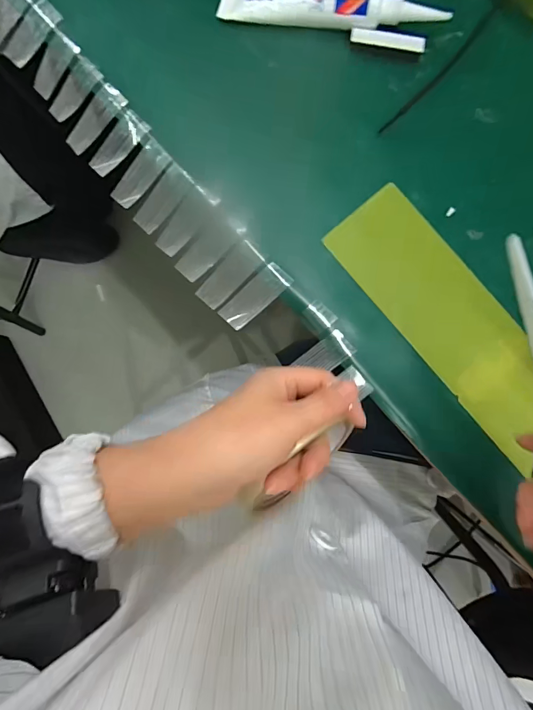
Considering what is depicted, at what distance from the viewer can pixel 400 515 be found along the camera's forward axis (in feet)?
1.28

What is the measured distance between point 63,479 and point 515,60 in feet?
1.28

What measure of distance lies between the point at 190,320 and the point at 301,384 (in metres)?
0.78

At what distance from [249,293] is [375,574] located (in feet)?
0.72

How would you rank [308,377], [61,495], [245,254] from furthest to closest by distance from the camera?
1. [245,254]
2. [308,377]
3. [61,495]

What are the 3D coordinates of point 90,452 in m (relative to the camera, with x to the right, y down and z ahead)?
(-0.083, 0.046, 0.179)

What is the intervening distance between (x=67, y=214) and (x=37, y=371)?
408 mm

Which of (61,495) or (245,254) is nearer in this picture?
(61,495)

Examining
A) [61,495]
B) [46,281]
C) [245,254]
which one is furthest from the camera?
[46,281]

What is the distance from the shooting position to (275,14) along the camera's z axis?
262 mm

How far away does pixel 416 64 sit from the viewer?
26.9 cm

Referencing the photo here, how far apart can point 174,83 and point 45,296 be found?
33.55 inches

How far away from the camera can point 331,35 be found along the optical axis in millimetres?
265

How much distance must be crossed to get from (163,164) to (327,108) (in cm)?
13.0

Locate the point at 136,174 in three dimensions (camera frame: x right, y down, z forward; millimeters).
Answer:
(-91, -127, 268)

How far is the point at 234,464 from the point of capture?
0.619 feet

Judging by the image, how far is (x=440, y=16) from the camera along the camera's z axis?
25.8 cm

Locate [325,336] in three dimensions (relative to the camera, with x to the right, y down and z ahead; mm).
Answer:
(41, -13, 263)

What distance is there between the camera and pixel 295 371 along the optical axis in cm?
23.2

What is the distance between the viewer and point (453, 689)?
8.36 inches

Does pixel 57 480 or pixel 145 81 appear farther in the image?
pixel 145 81

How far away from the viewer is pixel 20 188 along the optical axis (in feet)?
1.82

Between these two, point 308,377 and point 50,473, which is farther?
point 308,377
